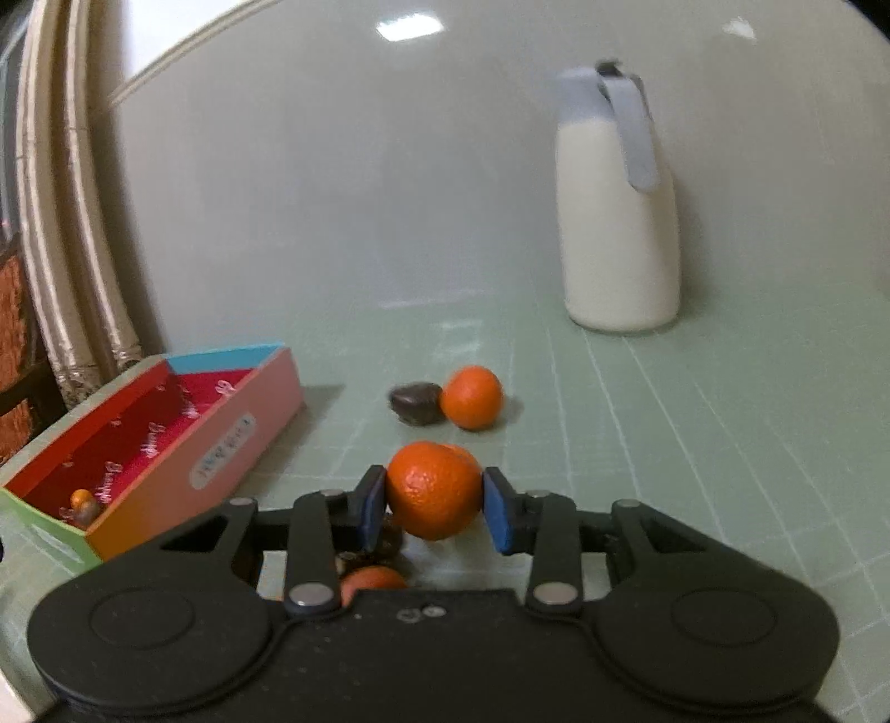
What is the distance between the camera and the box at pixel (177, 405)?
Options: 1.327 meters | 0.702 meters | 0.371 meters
0.371 meters
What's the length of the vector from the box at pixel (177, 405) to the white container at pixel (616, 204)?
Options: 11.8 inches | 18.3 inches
18.3 inches
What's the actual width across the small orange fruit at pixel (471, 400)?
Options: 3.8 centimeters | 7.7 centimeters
3.8 centimeters
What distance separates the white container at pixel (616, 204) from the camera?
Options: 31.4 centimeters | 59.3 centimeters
31.4 centimeters
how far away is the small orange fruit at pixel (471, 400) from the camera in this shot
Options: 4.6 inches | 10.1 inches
10.1 inches
